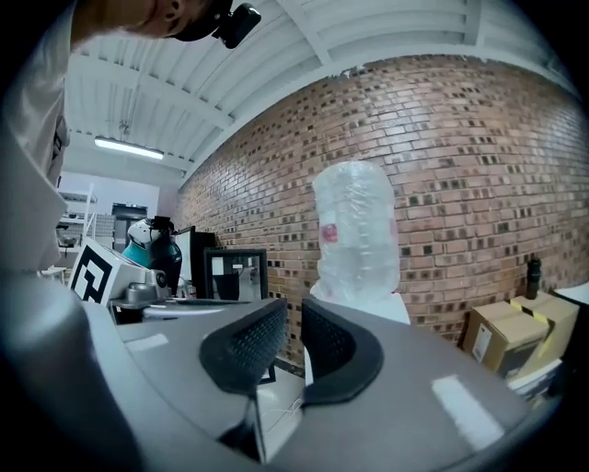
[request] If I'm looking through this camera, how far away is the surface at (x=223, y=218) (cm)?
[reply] The surface at (x=223, y=218) sits 137.2 cm from the camera.
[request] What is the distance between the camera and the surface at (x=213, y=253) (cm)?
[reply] The surface at (x=213, y=253) is at a depth of 74.2 cm.
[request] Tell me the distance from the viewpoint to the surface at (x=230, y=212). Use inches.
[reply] The distance between the lens and the surface at (x=230, y=212) is 51.2 in.
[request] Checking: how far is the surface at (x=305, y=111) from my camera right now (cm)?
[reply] Measured from the camera, the surface at (x=305, y=111) is 88.4 cm away.
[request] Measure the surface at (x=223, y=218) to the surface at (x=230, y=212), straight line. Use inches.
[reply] The 3D distance between the surface at (x=223, y=218) and the surface at (x=230, y=212) comes to 5.9 in.
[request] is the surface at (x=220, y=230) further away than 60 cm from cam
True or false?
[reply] True.
